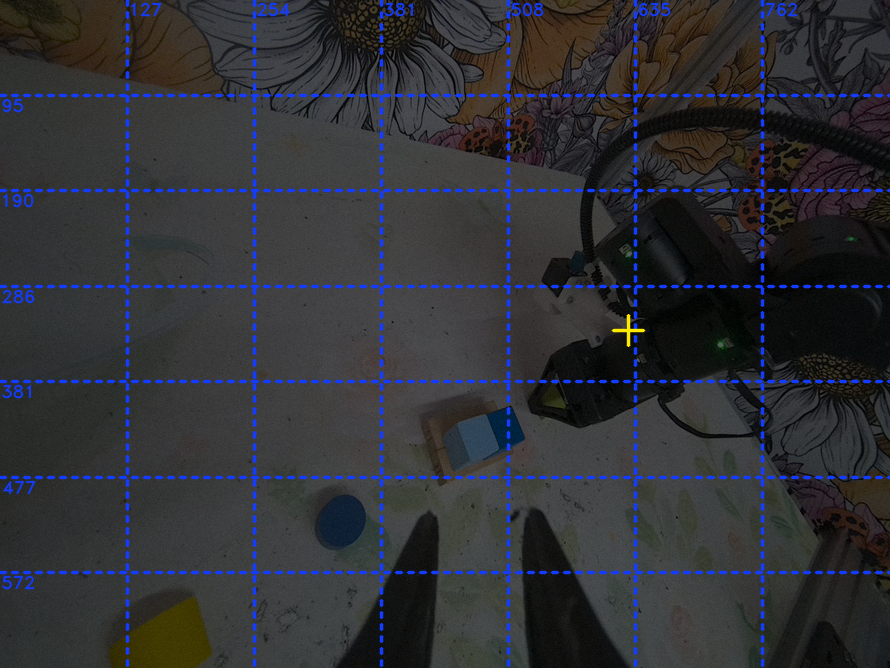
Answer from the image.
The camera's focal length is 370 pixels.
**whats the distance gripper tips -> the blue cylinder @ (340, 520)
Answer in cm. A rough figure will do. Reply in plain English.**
Roughly 20 centimetres.

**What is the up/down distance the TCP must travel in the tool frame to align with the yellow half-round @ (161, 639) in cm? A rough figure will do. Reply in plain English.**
Approximately 13 centimetres down.

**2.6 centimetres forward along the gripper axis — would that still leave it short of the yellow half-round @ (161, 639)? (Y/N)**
Y

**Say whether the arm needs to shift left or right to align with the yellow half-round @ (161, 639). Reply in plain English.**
Should be left.

